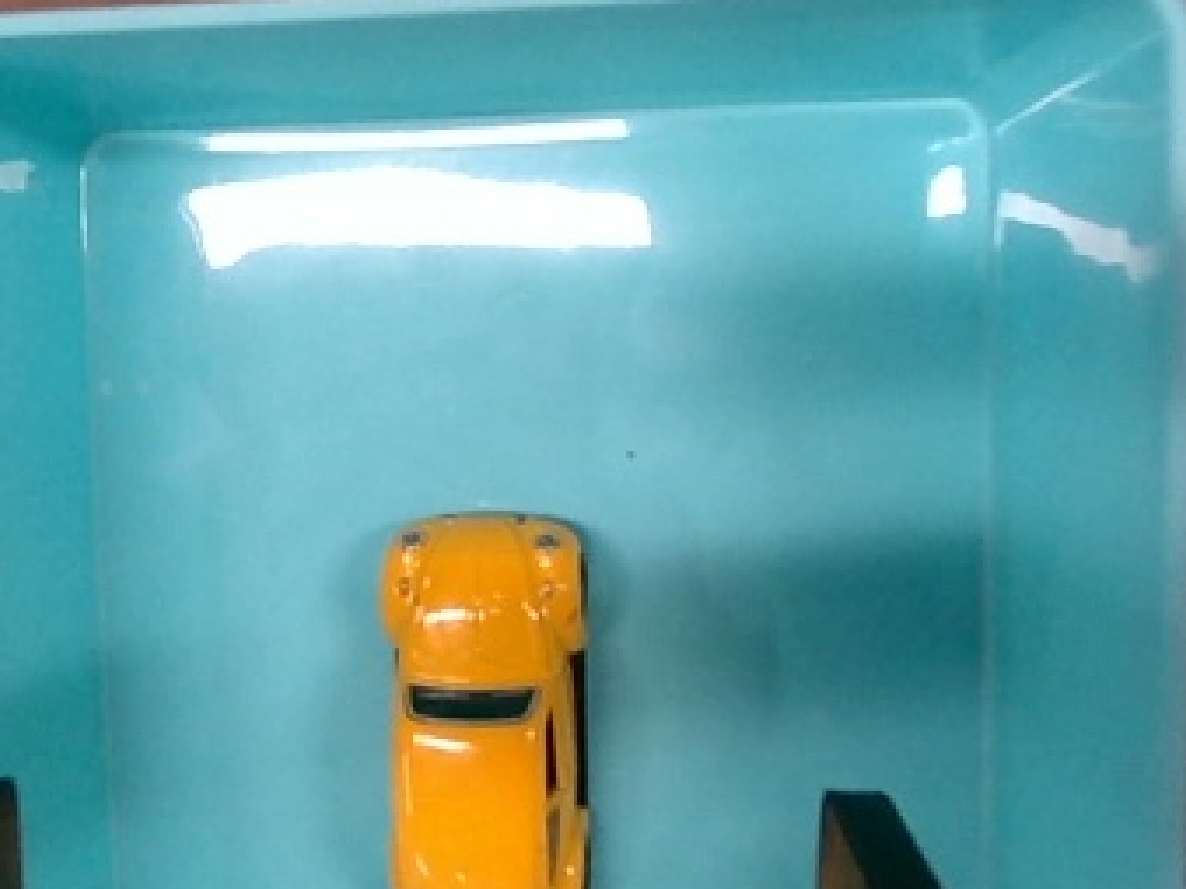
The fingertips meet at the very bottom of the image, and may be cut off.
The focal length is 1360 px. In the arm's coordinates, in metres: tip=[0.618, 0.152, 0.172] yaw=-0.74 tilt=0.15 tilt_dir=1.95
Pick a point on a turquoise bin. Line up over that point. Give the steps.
Turquoise bin: at (771, 278)
Where the gripper would land: (547, 619)
Offset right in the image: about 0.052 m
Offset up in the image: about 0.076 m
Image right, in the arm's axes = (cos(yaw), sin(yaw)) = (cos(-0.74), sin(-0.74)) = (0.738, -0.674)
Image up, in the arm's axes = (-sin(yaw), cos(yaw)) = (0.674, 0.738)
Move = offset right * image right + offset up * image up = 0.052 * (0.738, -0.674) + 0.076 * (0.674, 0.738) = (0.090, 0.021) m
Target = tip + move = (0.618, 0.152) + (0.090, 0.021) = (0.708, 0.173) m
Distance to move = sqrt(0.090^2 + 0.021^2) = 0.092 m
Lined up before moving (within 0.02 m)? 0.092 >= 0.02, so no
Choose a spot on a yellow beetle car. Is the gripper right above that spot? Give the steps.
Yellow beetle car: at (477, 586)
Where the gripper would land: (547, 619)
Offset right in the image: about -0.016 m
Offset up in the image: about 0.007 m
Image right, in the arm's axes = (cos(yaw), sin(yaw)) = (cos(-0.74), sin(-0.74)) = (0.738, -0.674)
Image up, in the arm's axes = (-sin(yaw), cos(yaw)) = (0.674, 0.738)
Move = offset right * image right + offset up * image up = -0.016 * (0.738, -0.674) + 0.007 * (0.674, 0.738) = (-0.007, 0.016) m
Target = tip + move = (0.618, 0.152) + (-0.007, 0.016) = (0.611, 0.168) m
Distance to move = sqrt((-0.007)^2 + 0.016^2) = 0.017 m
Lined up (within 0.02 m)? 0.017 < 0.02, so yes
